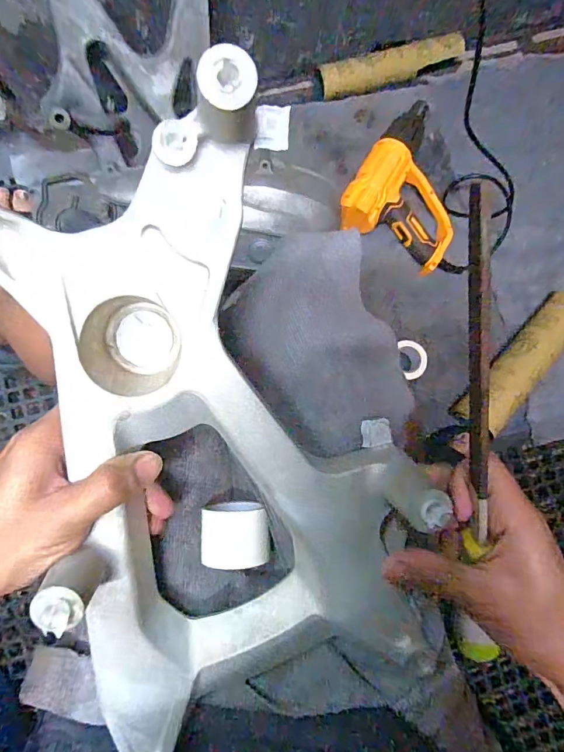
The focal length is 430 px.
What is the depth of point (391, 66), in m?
0.78
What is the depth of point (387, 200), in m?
0.71
